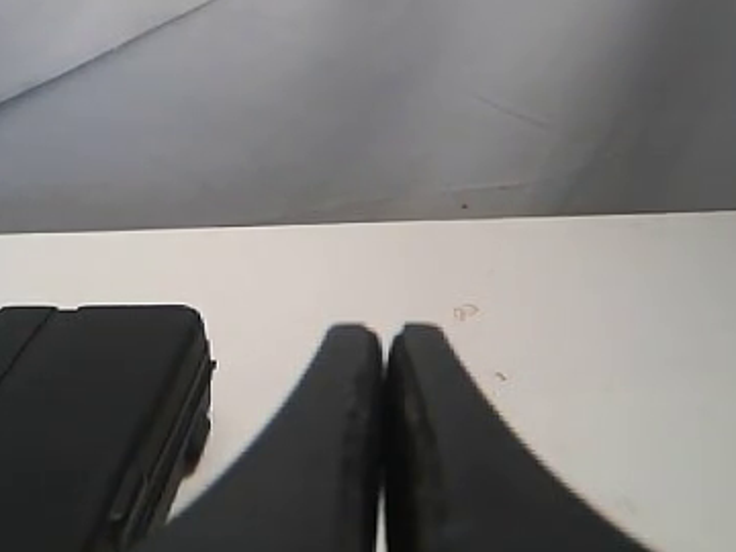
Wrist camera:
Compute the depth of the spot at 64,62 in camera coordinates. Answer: 0.968 meters, roughly.
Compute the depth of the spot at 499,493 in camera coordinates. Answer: 0.080 meters, roughly.
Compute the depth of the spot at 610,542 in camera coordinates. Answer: 0.073 meters, roughly.
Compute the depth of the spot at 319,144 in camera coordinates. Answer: 1.033 meters, roughly.
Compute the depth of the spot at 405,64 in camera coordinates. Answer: 1.007 meters, roughly.
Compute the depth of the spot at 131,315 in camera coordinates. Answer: 0.500 meters, roughly.
